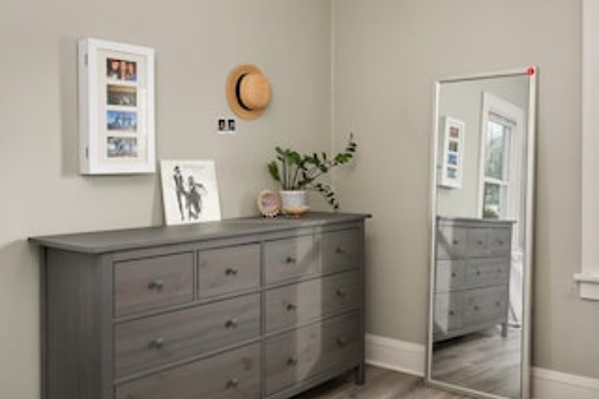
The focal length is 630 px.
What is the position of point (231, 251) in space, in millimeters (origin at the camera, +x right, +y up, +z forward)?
(-290, -229, 2921)

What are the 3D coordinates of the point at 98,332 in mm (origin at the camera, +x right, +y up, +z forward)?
(-724, -485, 2521)

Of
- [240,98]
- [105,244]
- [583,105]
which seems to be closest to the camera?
[105,244]

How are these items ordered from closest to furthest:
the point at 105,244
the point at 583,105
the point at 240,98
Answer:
the point at 105,244 < the point at 583,105 < the point at 240,98

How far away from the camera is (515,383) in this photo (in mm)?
3231

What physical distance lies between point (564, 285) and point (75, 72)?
2.54 meters

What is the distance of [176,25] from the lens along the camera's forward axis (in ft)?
10.7

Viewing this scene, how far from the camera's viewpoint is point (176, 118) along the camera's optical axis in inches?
130

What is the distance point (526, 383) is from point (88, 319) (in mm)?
2095

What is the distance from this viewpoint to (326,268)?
341cm

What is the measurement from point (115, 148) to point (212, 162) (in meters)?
0.58

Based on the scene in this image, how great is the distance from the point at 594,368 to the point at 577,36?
5.49 ft

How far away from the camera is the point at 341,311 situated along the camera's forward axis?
351 cm

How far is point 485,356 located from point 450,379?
0.26 m

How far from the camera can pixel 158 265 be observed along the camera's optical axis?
2652 millimetres

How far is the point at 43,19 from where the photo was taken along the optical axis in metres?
2.80

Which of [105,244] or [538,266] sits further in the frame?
[538,266]

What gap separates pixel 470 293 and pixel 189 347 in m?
1.57

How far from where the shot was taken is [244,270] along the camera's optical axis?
9.78 ft

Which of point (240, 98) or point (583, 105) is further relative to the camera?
point (240, 98)

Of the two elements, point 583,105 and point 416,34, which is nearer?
point 583,105

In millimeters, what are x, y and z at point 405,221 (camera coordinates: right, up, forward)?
(648, -135, 3795)

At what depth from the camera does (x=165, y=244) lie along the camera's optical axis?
265 cm
